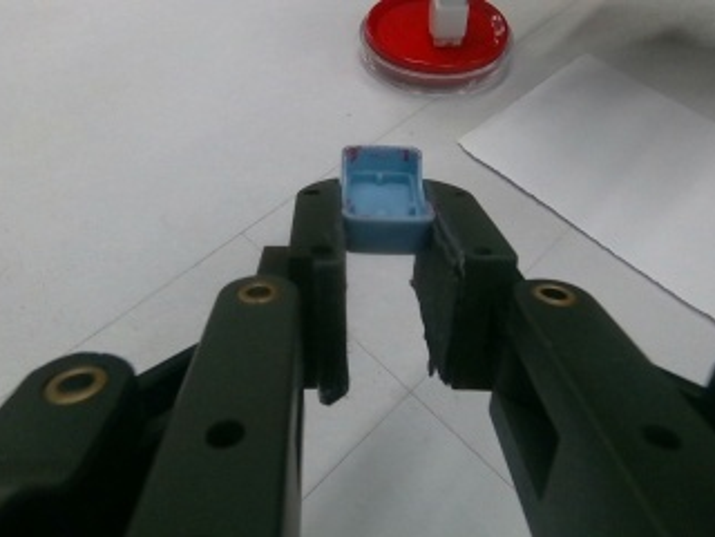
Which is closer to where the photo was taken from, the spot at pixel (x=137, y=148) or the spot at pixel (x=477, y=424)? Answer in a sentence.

Comparing the spot at pixel (x=137, y=148) and the spot at pixel (x=477, y=424), the smaller distance from the camera belongs to the spot at pixel (x=477, y=424).

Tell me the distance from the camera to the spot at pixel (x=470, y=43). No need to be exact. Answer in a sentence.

Measured from the camera, the spot at pixel (x=470, y=43) is 251mm away.

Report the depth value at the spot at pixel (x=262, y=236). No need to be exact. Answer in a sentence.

The spot at pixel (x=262, y=236) lies at roughly 197mm from the camera.

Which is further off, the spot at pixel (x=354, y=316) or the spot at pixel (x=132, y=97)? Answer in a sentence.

Of the spot at pixel (x=354, y=316) and the spot at pixel (x=132, y=97), the one farther from the camera is the spot at pixel (x=132, y=97).

